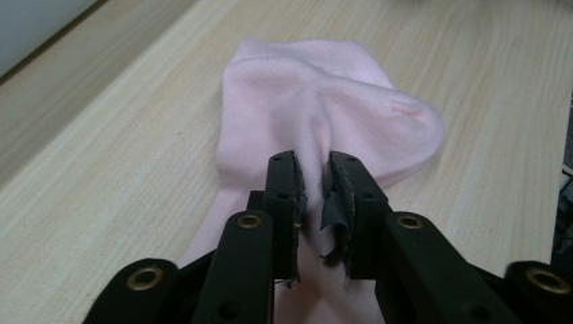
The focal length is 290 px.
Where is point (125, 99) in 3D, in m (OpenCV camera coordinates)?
(-0.079, -0.031, 0.143)

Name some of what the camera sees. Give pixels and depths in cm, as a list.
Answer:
- pink sock [318, 115]: 10.4 cm

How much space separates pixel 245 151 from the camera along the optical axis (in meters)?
0.107

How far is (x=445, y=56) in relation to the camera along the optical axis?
0.548ft

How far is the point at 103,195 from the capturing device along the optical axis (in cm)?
12.3

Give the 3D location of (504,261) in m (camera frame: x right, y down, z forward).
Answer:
(0.090, 0.041, 0.120)

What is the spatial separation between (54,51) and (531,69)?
0.263 m

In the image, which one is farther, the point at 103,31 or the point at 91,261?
the point at 103,31

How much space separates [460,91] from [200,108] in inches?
5.37

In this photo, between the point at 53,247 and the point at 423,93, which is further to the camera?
the point at 423,93

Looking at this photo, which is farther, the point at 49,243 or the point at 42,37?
the point at 42,37

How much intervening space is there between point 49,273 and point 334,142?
0.385 ft

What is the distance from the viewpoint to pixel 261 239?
2.52 inches

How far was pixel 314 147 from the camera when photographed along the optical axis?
0.328ft

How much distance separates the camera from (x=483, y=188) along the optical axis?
133mm

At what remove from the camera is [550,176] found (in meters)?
0.137

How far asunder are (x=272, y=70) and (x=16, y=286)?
0.125 m

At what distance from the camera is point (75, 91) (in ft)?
0.471
